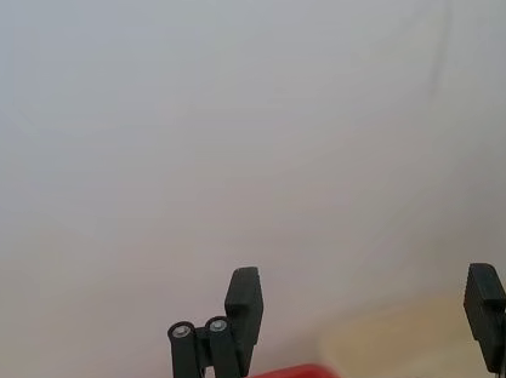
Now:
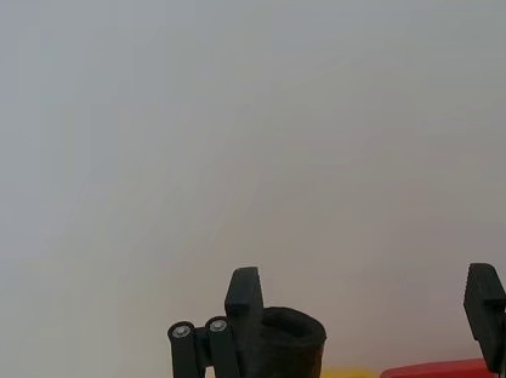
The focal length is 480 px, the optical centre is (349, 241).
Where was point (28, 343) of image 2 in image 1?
out of view
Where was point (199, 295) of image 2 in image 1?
out of view
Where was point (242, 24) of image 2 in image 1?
out of view
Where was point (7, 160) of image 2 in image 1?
out of view
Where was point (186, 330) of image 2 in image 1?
on the gripper
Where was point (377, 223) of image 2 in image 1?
[88, 235]
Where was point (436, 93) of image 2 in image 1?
[147, 76]
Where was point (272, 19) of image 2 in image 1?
out of view
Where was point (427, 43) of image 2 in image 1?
[126, 12]
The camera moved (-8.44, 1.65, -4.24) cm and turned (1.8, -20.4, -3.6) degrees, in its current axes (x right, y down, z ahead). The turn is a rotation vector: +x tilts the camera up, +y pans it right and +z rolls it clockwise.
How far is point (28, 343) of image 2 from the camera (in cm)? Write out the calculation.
In image 1: out of view, so can't triangulate
Depth by eye ≈ 42.2 cm
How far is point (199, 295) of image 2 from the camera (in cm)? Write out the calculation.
In image 1: out of view, so can't triangulate
Depth by eye ≈ 43.7 cm
